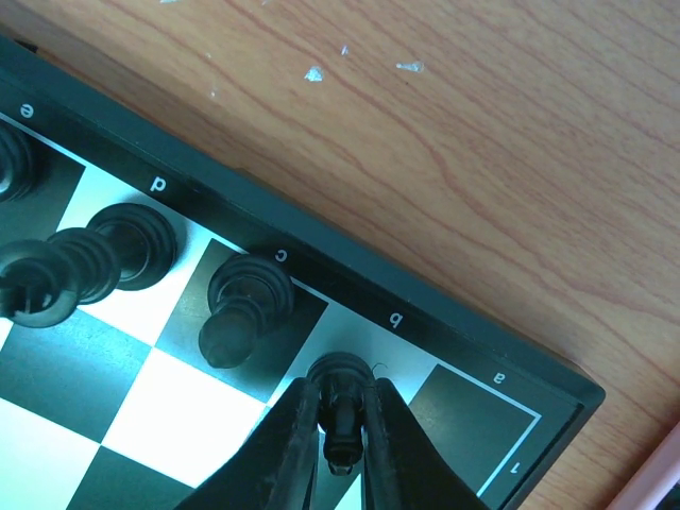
camera-to-surface at (x=625, y=82) distance:
107 mm.
camera-to-surface at (x=556, y=413) distance:
108 mm.
camera-to-surface at (x=148, y=355) distance:
101 mm.
camera-to-surface at (x=587, y=92) distance:
107 mm.
camera-to-surface at (x=151, y=156) distance:
92 mm.
camera-to-surface at (x=231, y=134) distance:
107 mm.
d(the surface at (x=587, y=92), the surface at (x=151, y=156)):
109 mm.
